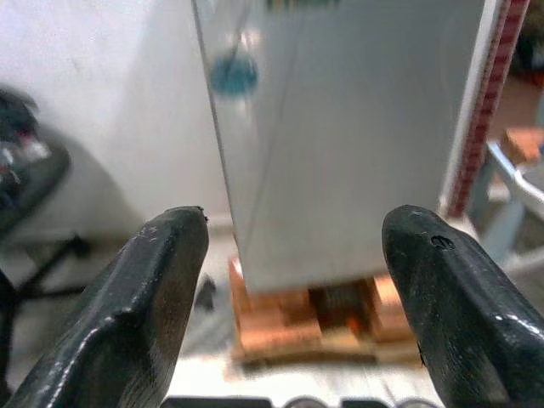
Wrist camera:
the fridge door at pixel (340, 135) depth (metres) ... 0.618
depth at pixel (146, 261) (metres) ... 0.066
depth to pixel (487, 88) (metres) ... 1.024
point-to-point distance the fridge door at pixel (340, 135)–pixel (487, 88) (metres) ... 0.696
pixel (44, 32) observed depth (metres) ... 0.914
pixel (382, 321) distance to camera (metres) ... 0.829
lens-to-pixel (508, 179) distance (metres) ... 1.022
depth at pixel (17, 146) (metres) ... 0.902
